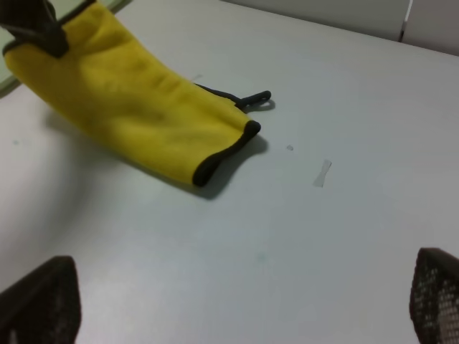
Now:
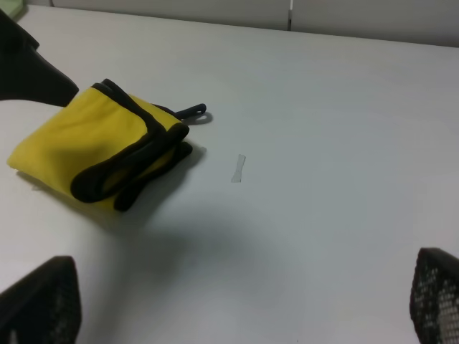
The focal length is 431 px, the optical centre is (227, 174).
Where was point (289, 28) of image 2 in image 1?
[400, 39]
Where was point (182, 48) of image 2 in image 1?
[285, 45]
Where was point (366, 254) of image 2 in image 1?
hidden
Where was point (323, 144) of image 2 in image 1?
[416, 164]
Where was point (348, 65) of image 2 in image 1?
[457, 87]
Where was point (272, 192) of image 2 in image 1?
[354, 203]
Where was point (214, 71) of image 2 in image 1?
[313, 72]
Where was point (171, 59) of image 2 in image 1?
[272, 55]
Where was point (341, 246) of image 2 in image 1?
hidden
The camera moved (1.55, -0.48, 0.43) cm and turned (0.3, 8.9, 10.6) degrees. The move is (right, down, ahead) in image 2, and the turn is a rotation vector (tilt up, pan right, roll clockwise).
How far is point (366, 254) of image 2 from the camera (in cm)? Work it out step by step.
Same point in image 1: hidden, so can't triangulate
Depth ≈ 40.9 cm
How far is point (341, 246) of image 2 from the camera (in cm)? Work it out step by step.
Same point in image 1: hidden, so can't triangulate
Depth ≈ 41.5 cm
